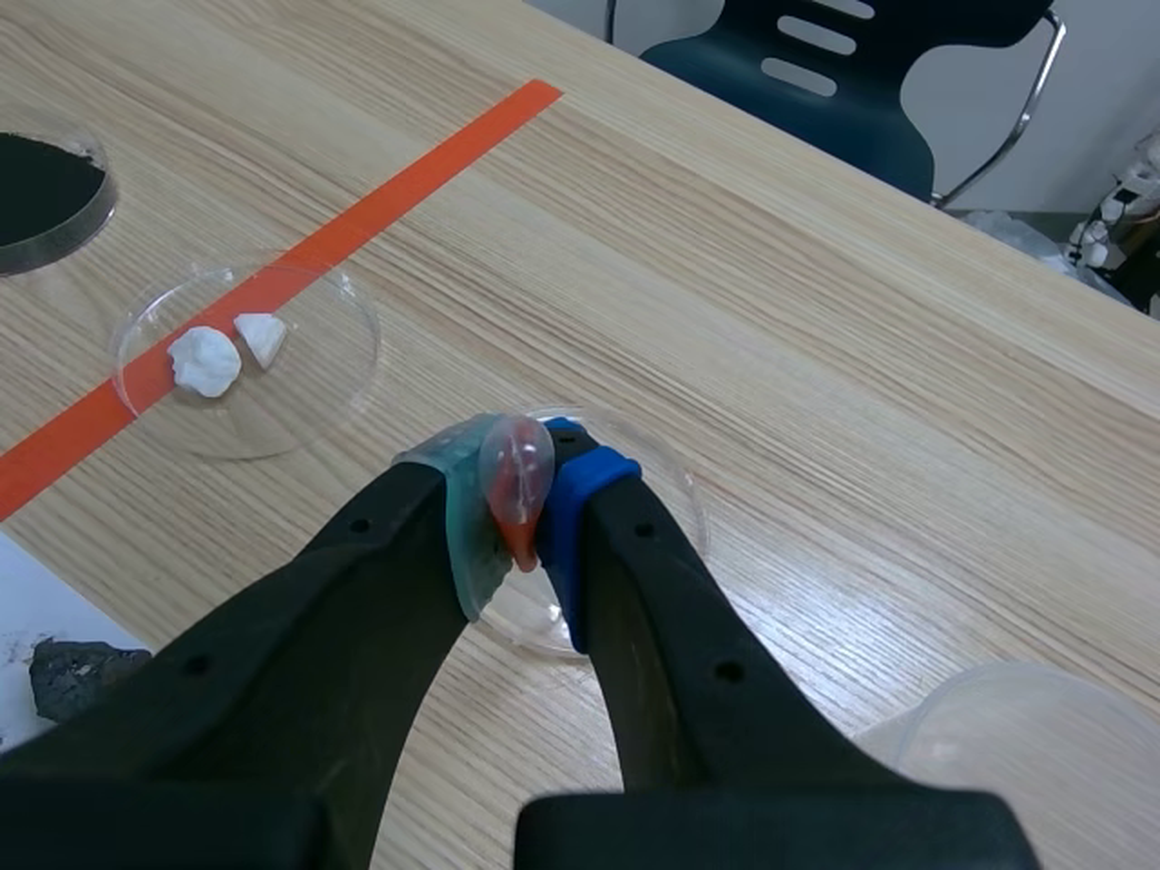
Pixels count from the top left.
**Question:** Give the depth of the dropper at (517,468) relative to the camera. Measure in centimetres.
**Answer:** 10.7 centimetres.

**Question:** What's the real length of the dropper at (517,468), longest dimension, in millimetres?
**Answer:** 24 millimetres.

